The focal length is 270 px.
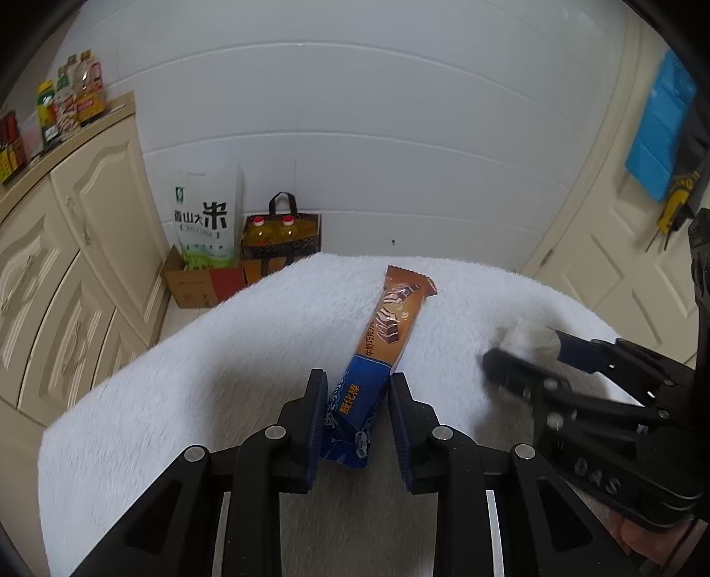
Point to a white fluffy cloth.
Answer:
(249, 364)

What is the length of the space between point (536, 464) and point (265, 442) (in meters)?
0.08

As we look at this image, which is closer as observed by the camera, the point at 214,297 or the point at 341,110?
the point at 341,110

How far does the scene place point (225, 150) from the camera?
2.055 feet

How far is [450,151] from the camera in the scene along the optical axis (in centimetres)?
67.3

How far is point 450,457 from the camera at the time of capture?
0.06 m

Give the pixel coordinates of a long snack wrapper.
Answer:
(382, 351)

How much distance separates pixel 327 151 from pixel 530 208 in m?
0.76

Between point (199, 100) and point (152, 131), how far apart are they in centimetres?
17.9

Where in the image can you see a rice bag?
(204, 222)

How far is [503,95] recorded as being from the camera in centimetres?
51.0

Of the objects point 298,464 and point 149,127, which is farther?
point 149,127

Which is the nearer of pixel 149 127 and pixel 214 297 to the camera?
pixel 149 127

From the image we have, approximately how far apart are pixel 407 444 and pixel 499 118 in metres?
0.84

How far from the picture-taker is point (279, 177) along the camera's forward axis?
724 millimetres

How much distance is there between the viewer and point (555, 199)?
2.557 ft

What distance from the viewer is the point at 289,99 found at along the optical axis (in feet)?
1.77

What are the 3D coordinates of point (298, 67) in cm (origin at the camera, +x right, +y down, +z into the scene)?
(-12.1, -53.2, 47.0)

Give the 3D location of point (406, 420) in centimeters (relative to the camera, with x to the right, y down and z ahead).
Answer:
(1.8, 4.1, 8.2)

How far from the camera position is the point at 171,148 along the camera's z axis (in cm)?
58.1
